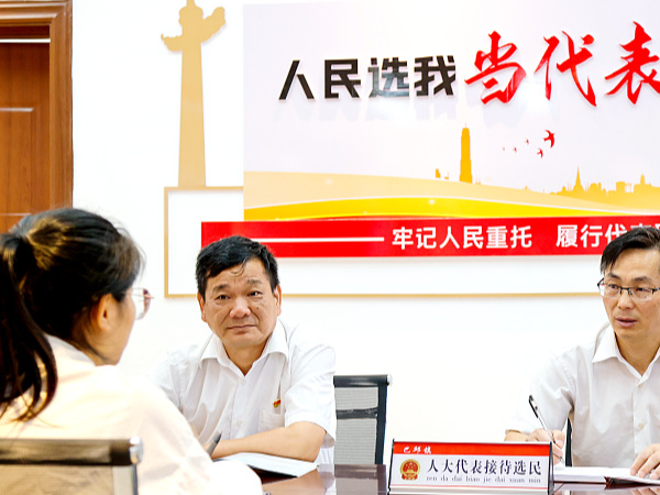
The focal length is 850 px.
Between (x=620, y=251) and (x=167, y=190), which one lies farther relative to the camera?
(x=167, y=190)

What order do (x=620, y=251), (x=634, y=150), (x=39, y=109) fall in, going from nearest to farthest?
(x=620, y=251), (x=634, y=150), (x=39, y=109)

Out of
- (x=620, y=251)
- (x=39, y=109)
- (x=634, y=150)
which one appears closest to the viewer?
(x=620, y=251)

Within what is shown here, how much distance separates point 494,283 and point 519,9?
1079 mm

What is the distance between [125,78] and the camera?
11.8 ft

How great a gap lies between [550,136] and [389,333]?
100 cm

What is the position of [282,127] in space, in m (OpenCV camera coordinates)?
(-0.19, -0.49, 3.44)

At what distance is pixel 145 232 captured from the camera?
11.7ft

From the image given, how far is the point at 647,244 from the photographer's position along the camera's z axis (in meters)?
2.40

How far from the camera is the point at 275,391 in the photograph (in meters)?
2.55

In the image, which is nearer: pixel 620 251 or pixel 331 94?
pixel 620 251

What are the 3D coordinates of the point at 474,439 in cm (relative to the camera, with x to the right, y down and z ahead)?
(57, 76, 332)

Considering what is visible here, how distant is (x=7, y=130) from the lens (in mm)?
3860

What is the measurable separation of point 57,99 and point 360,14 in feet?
4.35

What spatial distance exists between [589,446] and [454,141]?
133cm

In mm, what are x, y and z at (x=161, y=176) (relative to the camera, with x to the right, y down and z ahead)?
(-704, -296, 3559)

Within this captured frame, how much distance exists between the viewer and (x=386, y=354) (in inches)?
133

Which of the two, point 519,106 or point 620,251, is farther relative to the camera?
point 519,106

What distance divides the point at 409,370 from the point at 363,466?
1.25m

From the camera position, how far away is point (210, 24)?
3520mm

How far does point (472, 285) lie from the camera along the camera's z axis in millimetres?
3318

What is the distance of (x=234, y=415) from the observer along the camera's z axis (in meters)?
2.55

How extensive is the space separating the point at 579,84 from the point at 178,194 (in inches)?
65.7
